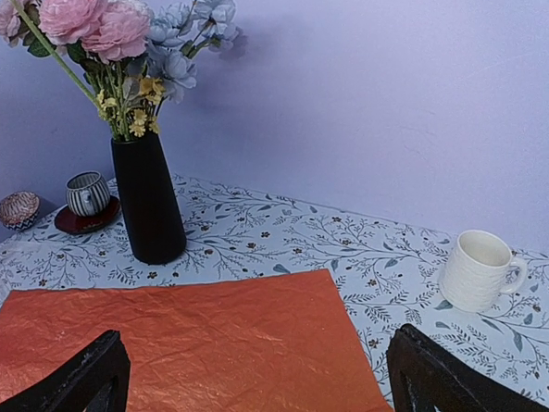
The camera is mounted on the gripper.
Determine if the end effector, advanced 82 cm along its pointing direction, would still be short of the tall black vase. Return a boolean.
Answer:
false
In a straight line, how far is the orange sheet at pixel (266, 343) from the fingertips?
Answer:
around 29.8 cm
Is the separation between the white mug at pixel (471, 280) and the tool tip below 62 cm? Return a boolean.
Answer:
true
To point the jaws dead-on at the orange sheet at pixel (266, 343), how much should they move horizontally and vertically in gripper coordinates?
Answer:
right by 1.4 cm and down by 23.7 cm
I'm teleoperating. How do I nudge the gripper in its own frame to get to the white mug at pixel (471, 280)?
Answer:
right by 29.1 cm, down by 16.9 cm and forward by 19.3 cm
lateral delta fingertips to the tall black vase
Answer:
left by 15.9 cm
